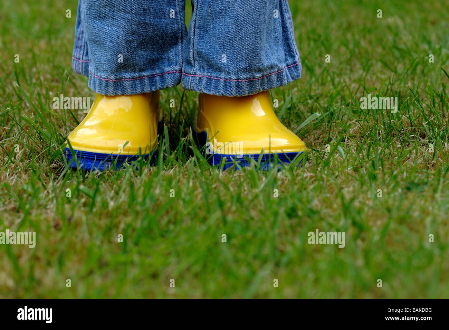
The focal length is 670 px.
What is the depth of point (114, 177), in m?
0.764
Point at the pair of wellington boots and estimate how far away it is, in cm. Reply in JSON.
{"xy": [212, 133], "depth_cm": 84.4}
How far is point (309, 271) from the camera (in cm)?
62.8
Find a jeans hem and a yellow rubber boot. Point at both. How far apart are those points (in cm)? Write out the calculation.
Jeans hem: at (240, 84), depth ≈ 79.6 cm
Yellow rubber boot: at (245, 130), depth ≈ 81.7 cm
Gap in the image plane ≈ 5.4 cm
Depth gap = 81.7 - 79.6 = 2.1 cm
Straight-line distance = √(gap in the image plane² + depth gap²) = √(5.4² + 2.1²) = 5.8 cm
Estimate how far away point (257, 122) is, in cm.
82.5
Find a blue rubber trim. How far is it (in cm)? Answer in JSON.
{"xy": [247, 157], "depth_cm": 79.2}
